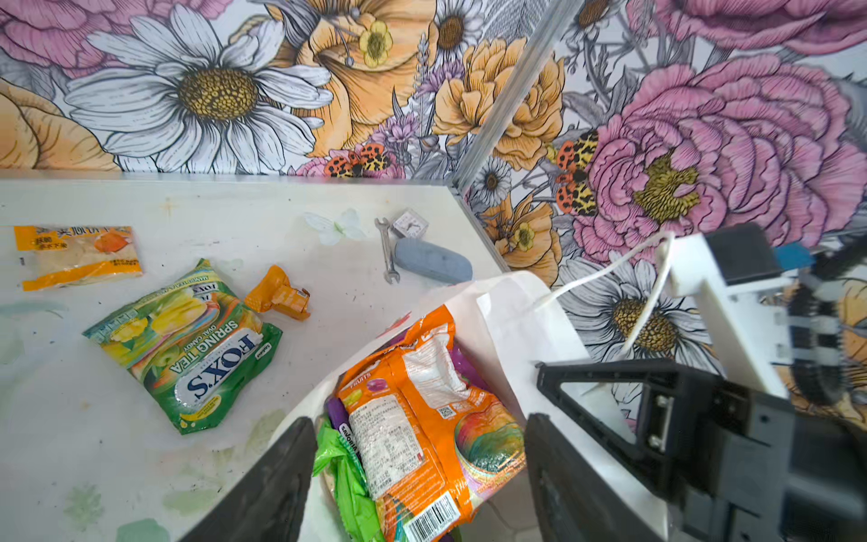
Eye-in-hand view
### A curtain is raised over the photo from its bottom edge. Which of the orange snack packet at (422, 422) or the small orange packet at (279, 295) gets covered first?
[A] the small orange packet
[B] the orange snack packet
B

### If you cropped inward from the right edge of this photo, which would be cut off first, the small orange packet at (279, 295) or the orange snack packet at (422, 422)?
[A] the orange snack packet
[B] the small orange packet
A

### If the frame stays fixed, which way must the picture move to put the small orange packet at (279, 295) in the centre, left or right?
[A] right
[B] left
A

